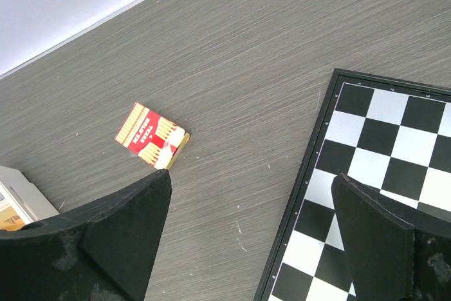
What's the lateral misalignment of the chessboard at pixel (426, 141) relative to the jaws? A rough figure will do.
7in right, roughly.
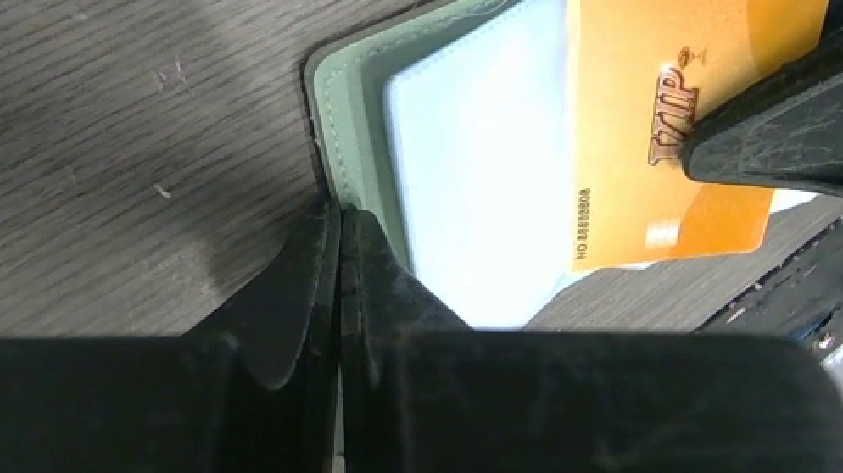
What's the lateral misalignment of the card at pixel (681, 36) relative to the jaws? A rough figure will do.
3in right, roughly.
